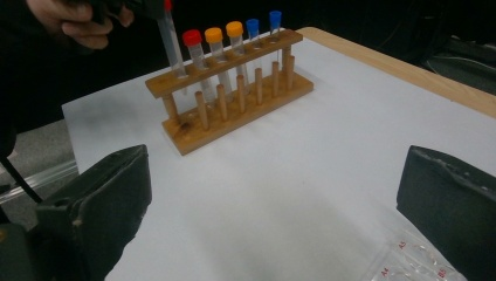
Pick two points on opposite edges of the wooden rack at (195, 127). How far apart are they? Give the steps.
True size: about 19.8 cm
Opposite edges: (169, 116), (293, 65)
Apparent size = sqrt((293 - 169)^2 + (116 - 65)^2) = 134 px
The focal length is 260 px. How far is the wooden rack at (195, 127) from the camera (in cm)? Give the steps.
Distance from the camera = focal length * true size / apparent size = 260 * 19.8 / 134 = 38.4 cm
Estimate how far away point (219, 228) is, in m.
0.260
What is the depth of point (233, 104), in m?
0.387
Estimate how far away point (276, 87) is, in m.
0.385
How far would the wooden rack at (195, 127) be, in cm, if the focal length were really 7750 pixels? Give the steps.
Distance from the camera = focal length * true size / apparent size = 7750 * 19.8 / 134 = 1145.1 cm
